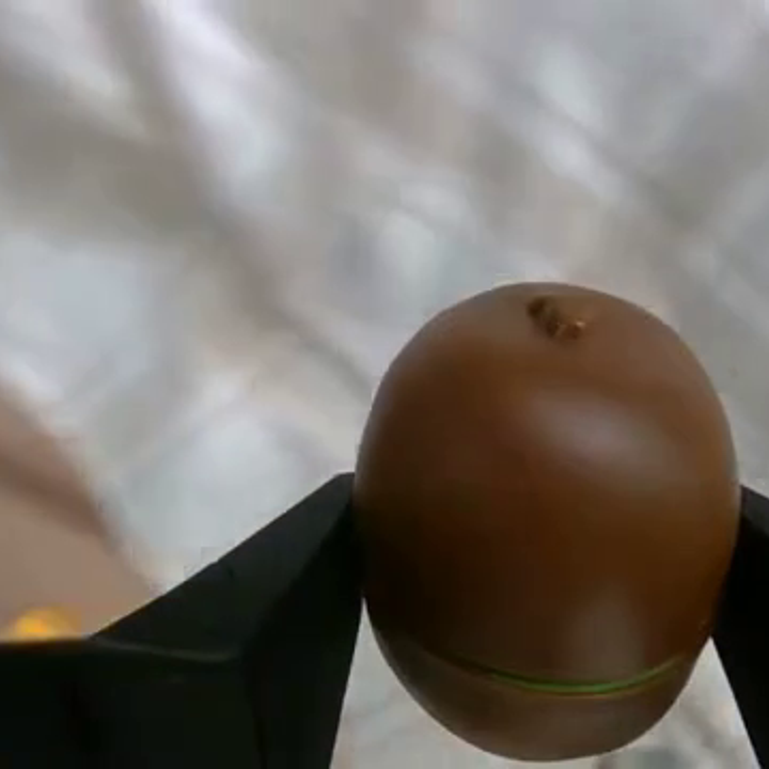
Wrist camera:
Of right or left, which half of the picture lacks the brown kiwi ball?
left

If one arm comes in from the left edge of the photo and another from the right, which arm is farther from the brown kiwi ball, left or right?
left

